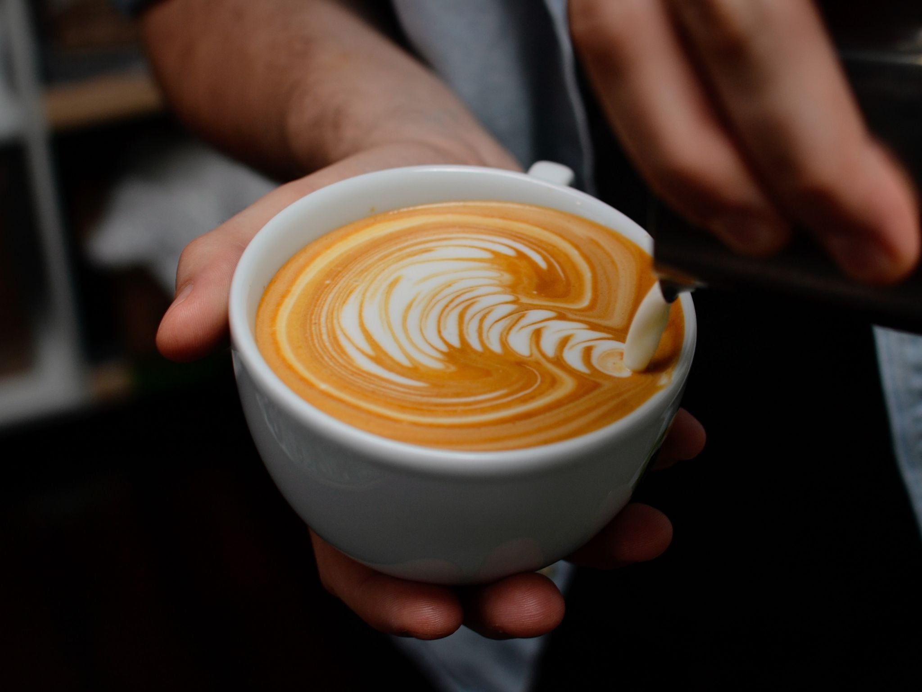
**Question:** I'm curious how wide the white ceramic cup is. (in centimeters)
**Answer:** 10 centimeters

